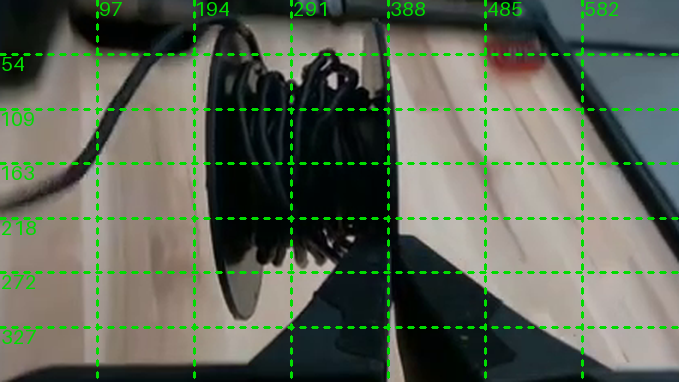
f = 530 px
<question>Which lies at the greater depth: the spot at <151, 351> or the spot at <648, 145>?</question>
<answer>spot at <648, 145></answer>
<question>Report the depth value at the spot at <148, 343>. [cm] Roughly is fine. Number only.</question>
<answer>34</answer>
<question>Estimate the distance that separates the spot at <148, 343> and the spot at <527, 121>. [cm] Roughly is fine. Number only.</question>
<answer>44</answer>
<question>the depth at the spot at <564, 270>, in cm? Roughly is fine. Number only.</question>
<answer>48</answer>
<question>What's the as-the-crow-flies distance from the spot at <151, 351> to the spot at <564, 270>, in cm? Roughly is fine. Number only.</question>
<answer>35</answer>
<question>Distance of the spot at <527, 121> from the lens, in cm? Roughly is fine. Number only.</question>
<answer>58</answer>
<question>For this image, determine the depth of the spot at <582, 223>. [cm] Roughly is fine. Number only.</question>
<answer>52</answer>
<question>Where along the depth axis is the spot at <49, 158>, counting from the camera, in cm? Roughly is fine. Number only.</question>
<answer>39</answer>
